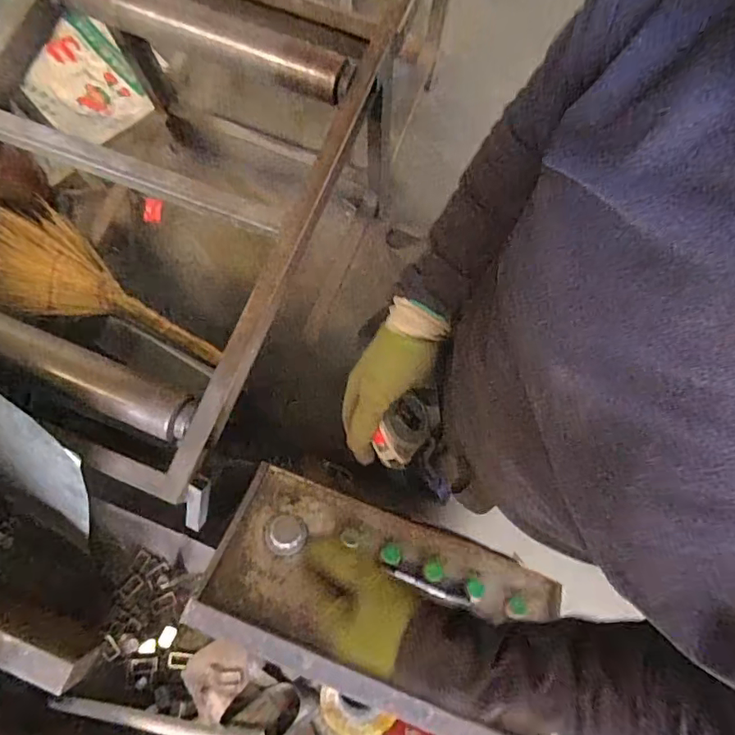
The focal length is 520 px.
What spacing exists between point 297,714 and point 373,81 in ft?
3.528

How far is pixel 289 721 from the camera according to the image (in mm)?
835

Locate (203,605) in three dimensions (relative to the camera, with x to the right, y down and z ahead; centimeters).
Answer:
(-20.6, 29.8, 64.9)

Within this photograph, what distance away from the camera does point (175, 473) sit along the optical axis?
0.788 meters

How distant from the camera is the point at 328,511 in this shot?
755 mm

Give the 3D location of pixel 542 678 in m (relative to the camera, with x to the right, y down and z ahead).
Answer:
(0.127, 0.227, 0.378)

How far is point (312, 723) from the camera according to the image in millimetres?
842

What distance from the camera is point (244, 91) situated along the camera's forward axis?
5.137 feet

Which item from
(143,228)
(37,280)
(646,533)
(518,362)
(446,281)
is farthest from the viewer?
(143,228)

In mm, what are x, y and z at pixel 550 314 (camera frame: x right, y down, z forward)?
(101, -29, 287)

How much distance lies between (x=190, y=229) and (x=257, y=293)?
85.4 cm

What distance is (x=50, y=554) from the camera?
924mm

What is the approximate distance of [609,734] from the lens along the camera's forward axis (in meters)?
0.363

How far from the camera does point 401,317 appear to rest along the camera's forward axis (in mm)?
510

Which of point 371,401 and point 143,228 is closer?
point 371,401

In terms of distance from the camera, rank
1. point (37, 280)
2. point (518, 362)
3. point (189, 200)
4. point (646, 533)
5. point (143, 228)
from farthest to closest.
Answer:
point (143, 228), point (37, 280), point (189, 200), point (518, 362), point (646, 533)

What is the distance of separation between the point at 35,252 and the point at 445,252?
126.8cm

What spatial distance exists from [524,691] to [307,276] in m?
1.163

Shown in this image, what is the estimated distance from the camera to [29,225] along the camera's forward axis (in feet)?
4.402

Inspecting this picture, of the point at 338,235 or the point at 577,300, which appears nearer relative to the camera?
the point at 577,300

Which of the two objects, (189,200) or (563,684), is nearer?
(563,684)

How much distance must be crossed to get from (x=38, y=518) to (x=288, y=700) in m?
0.555

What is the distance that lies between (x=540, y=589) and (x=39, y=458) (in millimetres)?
758
